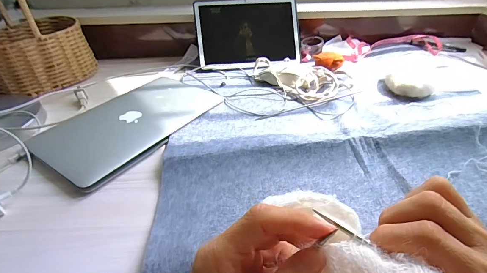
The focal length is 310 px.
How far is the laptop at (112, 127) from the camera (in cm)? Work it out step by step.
Opposite edges: (53, 170), (212, 92)
Physical size ≈ 31.8 cm
Size in the image = sqrt((212 - 53)^2 + (170 - 92)^2) = 177 px
Depth = focal length * physical size / size in the image = 310 * 31.8 / 177 = 55.7 cm
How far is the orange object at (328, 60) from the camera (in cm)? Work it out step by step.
Opposite edges: (313, 55), (342, 64)
Physical size ≈ 6.8 cm
Size in the image = sqrt((342 - 313)^2 + (64 - 55)^2) = 30 px
Depth = focal length * physical size / size in the image = 310 * 6.8 / 30 = 70.3 cm
